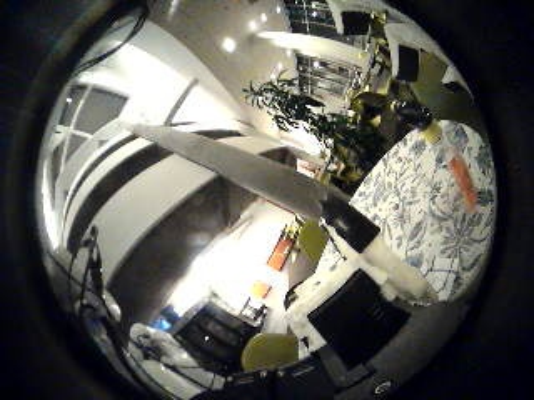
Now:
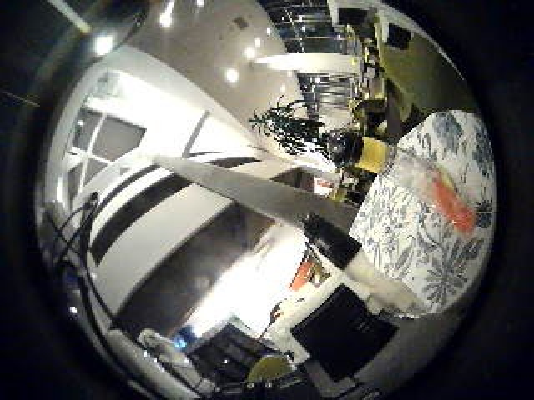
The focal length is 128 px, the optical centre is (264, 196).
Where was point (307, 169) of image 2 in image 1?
[293, 149]
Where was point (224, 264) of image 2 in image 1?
[205, 240]
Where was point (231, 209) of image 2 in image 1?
[214, 182]
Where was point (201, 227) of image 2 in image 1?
[183, 200]
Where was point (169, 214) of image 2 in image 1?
[149, 186]
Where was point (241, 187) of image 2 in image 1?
[228, 160]
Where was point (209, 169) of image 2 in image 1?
[194, 140]
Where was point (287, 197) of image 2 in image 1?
[276, 174]
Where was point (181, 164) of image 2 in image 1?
[163, 133]
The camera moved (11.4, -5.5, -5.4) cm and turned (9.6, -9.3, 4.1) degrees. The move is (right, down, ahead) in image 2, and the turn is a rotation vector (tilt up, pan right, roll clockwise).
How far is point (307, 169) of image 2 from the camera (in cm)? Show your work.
Match in image 1: (293, 149)
Lens distortion: small
With the camera's turn undone = (293, 149) rotated by (-9.6, 9.3, -4.1) degrees = (311, 168)
Disparity in x = 311 − 307 = 4 px, too small to triangulate
Estimated depth ≈ 449.3 cm
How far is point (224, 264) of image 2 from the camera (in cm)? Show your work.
Match in image 1: (205, 240)
Lens distortion: too large to triangulate
Estimated depth ≈ 259.3 cm
